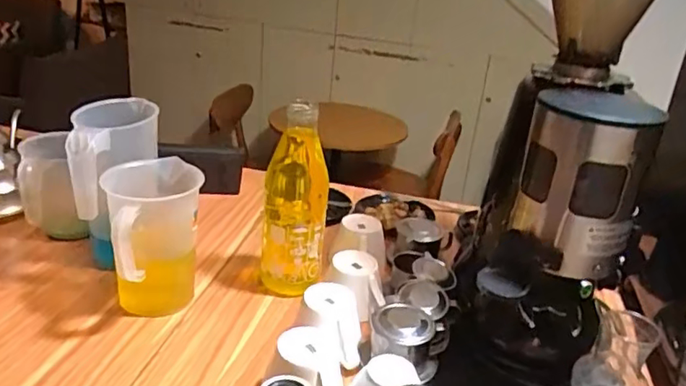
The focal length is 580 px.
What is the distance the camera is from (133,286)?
758mm

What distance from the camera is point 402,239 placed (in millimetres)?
847

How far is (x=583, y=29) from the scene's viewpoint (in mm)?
637

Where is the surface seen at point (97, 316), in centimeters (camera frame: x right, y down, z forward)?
(-30.2, 15.2, 70.6)

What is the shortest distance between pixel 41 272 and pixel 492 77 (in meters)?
1.900

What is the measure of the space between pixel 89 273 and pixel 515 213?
56.3 centimetres

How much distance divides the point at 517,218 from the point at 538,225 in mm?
23

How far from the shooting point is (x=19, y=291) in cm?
74.9

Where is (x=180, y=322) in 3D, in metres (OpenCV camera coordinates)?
(-0.201, 0.160, 0.715)

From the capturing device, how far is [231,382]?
62.6 cm

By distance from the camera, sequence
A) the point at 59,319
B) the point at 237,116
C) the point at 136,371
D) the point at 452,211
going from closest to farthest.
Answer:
the point at 136,371 → the point at 59,319 → the point at 452,211 → the point at 237,116

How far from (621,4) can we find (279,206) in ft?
1.575

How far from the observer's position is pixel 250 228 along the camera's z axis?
3.014 ft

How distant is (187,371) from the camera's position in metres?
0.630

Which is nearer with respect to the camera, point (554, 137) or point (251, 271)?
point (554, 137)

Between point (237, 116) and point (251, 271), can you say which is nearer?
point (251, 271)

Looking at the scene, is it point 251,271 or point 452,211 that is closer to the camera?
point 251,271

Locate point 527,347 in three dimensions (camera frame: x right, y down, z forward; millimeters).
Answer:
(218, 182, 681)

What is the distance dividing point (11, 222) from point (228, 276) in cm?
35.5

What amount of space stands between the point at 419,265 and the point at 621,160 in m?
0.324

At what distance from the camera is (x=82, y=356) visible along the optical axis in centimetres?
63.8

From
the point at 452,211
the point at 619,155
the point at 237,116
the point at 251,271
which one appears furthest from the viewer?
the point at 237,116

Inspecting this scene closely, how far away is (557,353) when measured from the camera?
0.663 m
